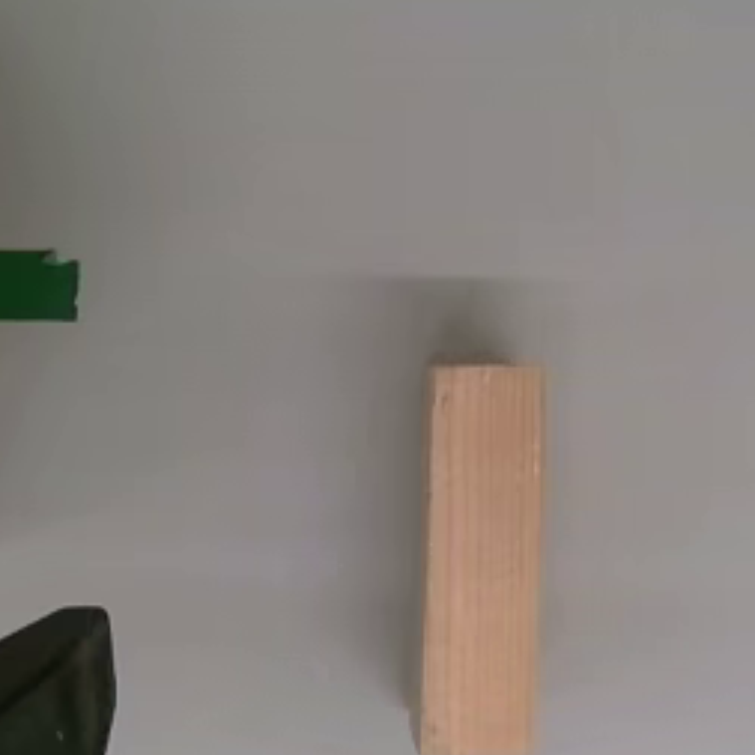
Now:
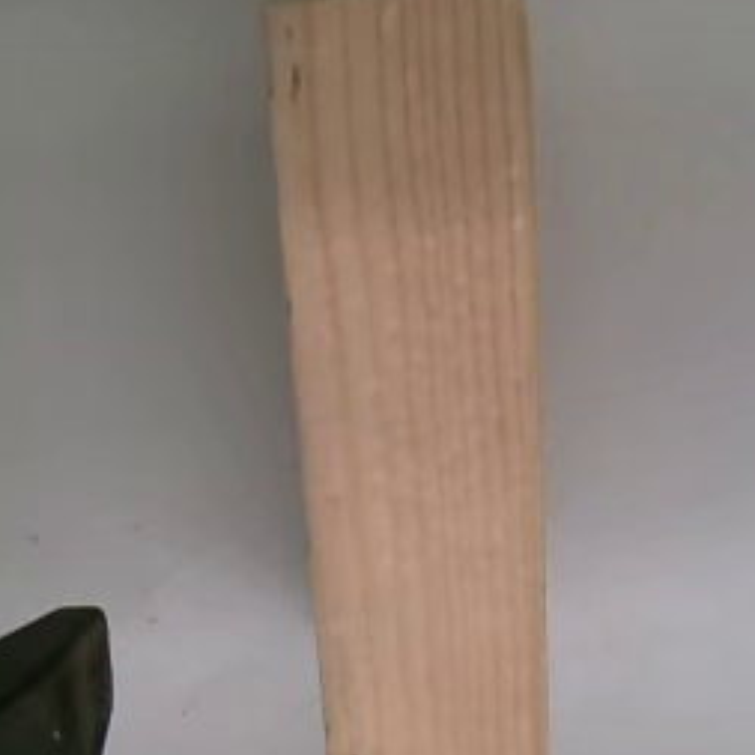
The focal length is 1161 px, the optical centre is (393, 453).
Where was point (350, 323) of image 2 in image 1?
[456, 505]
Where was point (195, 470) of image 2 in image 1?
[345, 603]
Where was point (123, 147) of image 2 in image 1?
[335, 427]
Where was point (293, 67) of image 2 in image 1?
[445, 394]
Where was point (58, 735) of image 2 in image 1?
on the gripper
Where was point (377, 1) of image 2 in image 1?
[482, 372]
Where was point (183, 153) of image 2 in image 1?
[365, 434]
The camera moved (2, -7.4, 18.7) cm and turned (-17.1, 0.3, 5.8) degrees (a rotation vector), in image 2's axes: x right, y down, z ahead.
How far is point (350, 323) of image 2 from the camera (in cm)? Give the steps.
Match in image 1: (456, 505)
Lens distortion: small
Without the rotation = (456, 505) rotated by (17.1, -0.3, -5.8) degrees = (439, 146)
Shift in y = 146 - 323 = -177 px
Pixels from centre = 146 - 453 = -307 px
Depth = (focal length * move down - pixels from centre * move ahead) / shift = (1161 * (-7.4) - (-307) * 18.7) / (-177) = (-8591.4 - (-5740.9)) / (-177) = -2850.5 / (-177) = 16.1 cm
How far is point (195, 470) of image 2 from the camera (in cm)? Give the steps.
Match in image 1: (345, 603)
Lens distortion: small
Without the rotation = (345, 603) rotated by (17.1, -0.3, -5.8) degrees = (336, 259)
Shift in y = 259 - 470 = -211 px
Pixels from centre = 259 - 453 = -194 px
Depth = (focal length * move down - pixels from centre * move ahead) / shift = (1161 * (-7.4) - (-194) * 18.7) / (-211) = (-8591.4 - (-3627.8)) / (-211) = -4963.6 / (-211) = 23.5 cm
